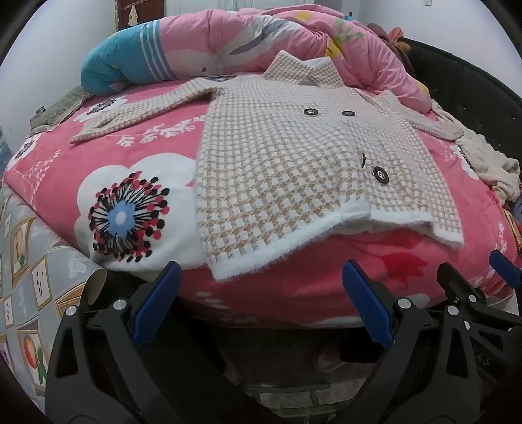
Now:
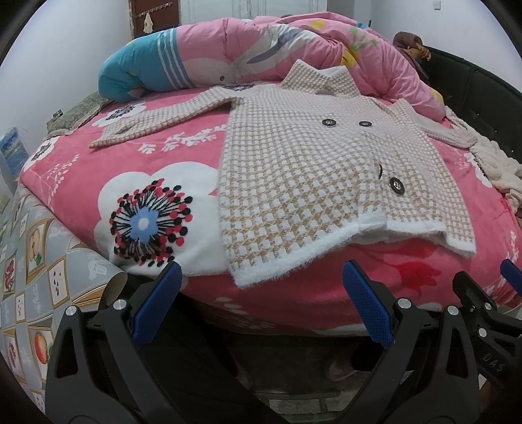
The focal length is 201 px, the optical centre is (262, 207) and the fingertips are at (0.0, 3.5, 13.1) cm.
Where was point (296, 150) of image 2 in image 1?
[276, 139]
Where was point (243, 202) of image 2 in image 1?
[221, 193]
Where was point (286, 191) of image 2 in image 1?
[264, 181]
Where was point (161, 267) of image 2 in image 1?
[141, 263]
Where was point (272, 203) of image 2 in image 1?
[250, 193]
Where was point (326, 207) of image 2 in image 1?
[306, 197]
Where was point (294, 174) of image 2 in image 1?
[273, 163]
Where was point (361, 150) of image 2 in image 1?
[343, 139]
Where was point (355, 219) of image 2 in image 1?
[336, 208]
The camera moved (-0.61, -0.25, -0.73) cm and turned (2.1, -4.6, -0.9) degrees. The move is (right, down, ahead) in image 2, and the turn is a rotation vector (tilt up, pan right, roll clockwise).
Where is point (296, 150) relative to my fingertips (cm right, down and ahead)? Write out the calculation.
Match in image 1: (276, 139)
Lens distortion: small
Without the rotation = (276, 139) rotated by (-2.1, 4.6, 0.9) degrees = (293, 147)
Disparity in x = 293 − 296 = -3 px, too small to triangulate
Estimated depth ≈ 25.6 cm
Right of the camera ≈ 4.5 cm
Down from the camera ≈ -7.5 cm
Offset = (right, down, depth) − fingertips = (4.5, -7.5, 25.6) − (0.0, 3.5, 13.1) = (4.5, -11.0, 12.5) cm
Would the fingertips close on that exact spot? no
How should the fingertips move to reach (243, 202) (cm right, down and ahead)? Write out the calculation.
Match in image 1: (221, 193)
Lens distortion: small
Without the rotation = (221, 193) rotated by (-2.1, 4.6, 0.9) degrees = (238, 200)
Disparity in x = 238 − 243 = -5 px, too small to triangulate
Estimated depth ≈ 21.7 cm
Right of the camera = (x − centre x) × depth ÷ focal length = (243 − 262) × 21.7 ÷ 201 = -2.1 cm
Down from the camera = (y − centre y) × depth ÷ focal length = (202 − 207) × 21.7 ÷ 201 = -0.5 cm
Offset = (right, down, depth) − fingertips = (-2.1, -0.5, 21.7) − (0.0, 3.5, 13.1) = (-2.1, -4.0, 8.6) cm
Would the fingertips close on that exact spot? no
